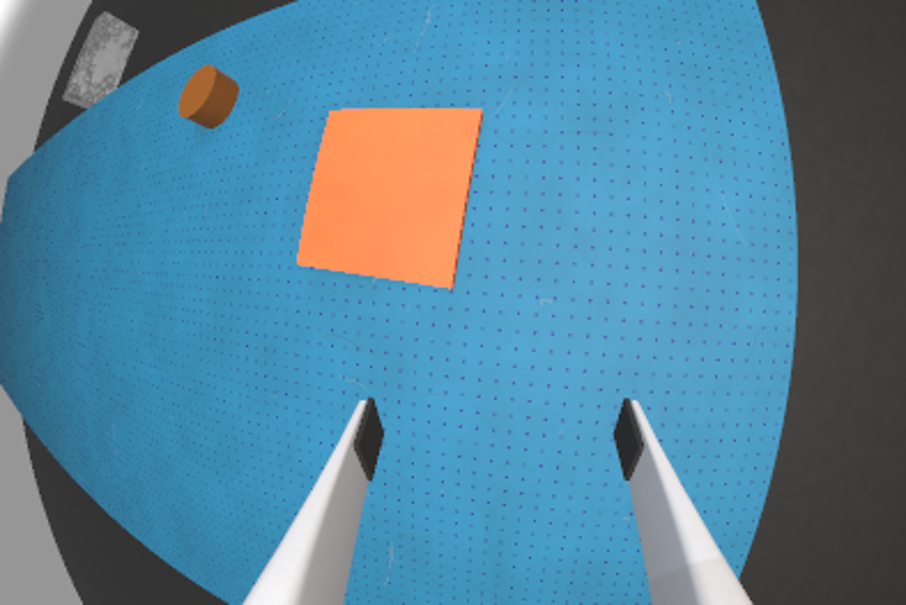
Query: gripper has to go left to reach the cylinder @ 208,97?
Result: yes
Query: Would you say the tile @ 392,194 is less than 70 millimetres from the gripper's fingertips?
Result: no
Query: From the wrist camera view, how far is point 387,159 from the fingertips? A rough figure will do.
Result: 179 millimetres
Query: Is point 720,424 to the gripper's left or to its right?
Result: right
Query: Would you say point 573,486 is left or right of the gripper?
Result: right
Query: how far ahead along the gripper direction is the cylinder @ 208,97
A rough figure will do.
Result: 200 millimetres
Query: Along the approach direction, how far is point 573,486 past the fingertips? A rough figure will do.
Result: 44 millimetres
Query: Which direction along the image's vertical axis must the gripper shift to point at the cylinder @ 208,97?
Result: up
